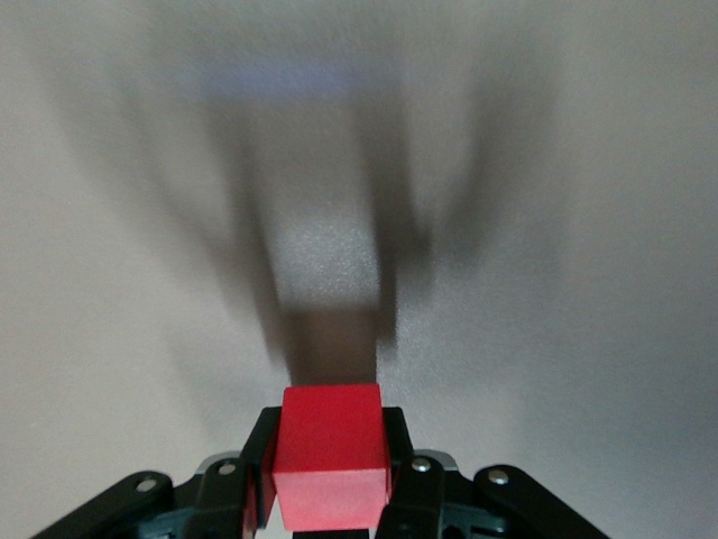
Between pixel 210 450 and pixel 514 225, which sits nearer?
pixel 514 225

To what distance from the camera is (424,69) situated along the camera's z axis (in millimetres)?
123

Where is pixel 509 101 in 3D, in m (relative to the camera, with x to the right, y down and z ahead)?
(0.044, -0.050, 0.128)

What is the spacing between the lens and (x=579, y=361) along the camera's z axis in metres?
0.183

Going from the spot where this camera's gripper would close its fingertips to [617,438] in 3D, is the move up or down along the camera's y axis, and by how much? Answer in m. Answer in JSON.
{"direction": "down", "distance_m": 0.022}

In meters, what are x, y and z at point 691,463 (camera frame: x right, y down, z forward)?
(0.171, 0.099, 0.223)

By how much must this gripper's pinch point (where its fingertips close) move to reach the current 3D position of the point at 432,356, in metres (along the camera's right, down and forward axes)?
(0.040, -0.025, 0.014)

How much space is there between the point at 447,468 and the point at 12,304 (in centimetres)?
16.1

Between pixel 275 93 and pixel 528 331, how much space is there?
12.9 cm

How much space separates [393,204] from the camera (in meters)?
0.143

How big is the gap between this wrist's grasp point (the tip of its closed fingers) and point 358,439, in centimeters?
3.0

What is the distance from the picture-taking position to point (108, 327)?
0.164 m

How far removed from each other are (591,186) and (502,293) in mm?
48

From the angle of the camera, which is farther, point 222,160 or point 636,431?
point 636,431

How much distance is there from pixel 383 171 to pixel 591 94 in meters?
0.066

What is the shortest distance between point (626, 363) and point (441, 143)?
0.130m

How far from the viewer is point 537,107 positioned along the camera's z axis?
130mm

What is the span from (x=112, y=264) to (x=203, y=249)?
3.3 centimetres

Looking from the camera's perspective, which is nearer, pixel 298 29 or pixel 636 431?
pixel 298 29

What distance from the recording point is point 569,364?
0.184 meters

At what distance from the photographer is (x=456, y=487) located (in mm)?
113

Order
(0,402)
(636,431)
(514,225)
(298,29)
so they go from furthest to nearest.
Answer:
(636,431) > (0,402) > (514,225) > (298,29)

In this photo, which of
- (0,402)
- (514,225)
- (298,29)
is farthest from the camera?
(0,402)

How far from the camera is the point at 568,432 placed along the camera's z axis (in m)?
0.206

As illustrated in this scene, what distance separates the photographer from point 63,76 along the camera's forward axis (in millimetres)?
120

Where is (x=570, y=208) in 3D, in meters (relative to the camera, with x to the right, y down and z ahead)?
(0.071, -0.021, 0.147)

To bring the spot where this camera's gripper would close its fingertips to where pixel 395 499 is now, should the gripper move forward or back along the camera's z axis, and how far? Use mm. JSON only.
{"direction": "back", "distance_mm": 67}
